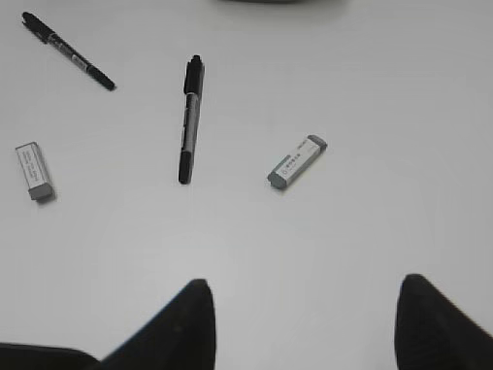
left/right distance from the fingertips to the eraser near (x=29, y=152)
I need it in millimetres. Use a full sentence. I need to move sideways to line up with the eraser near (x=29, y=152), and the move is 220 mm to the left.
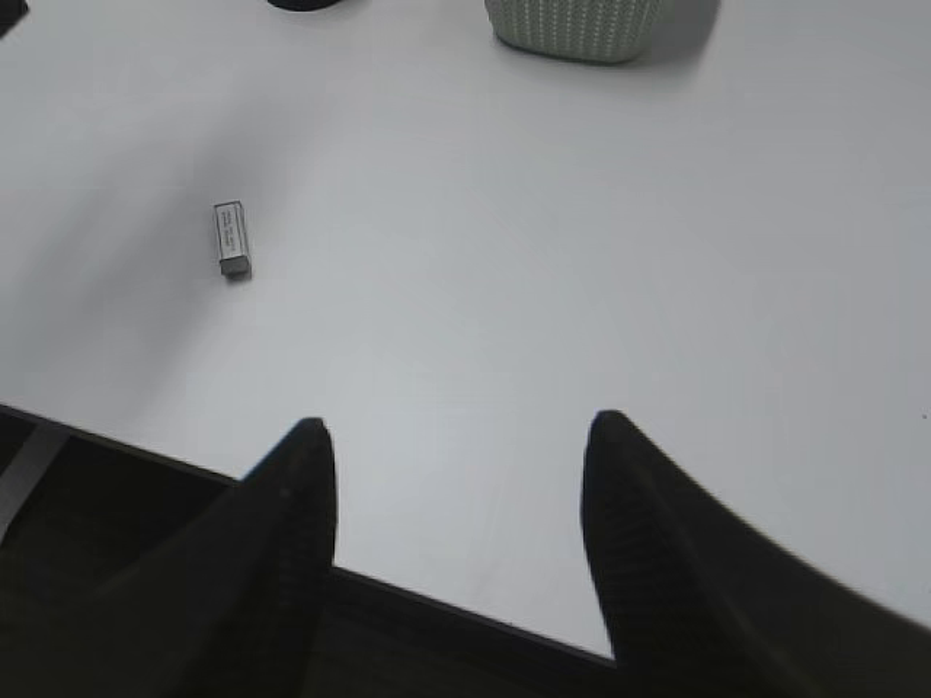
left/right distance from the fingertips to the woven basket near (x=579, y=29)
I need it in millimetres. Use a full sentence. I need to move sideways to line up with the woven basket near (x=579, y=29), and the move is 90 mm to the right.
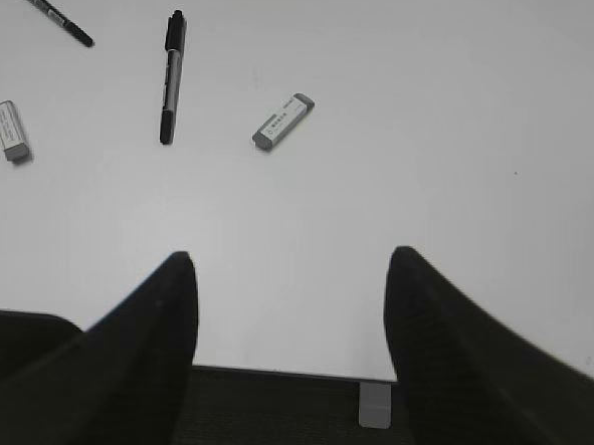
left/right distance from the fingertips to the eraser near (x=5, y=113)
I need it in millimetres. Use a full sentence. I need to move sideways to line up with the eraser near (x=5, y=113), and the move is 219 mm to the left.
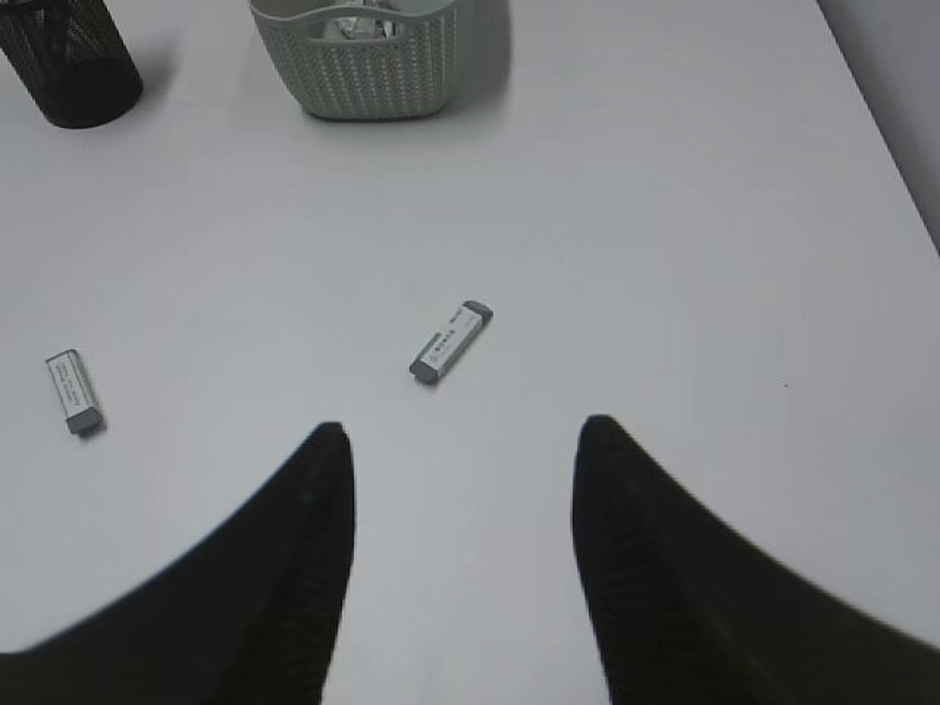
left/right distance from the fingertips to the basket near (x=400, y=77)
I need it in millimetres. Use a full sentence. I need to move sideways to line up with the basket near (x=400, y=77), and the move is 37 mm to the left.
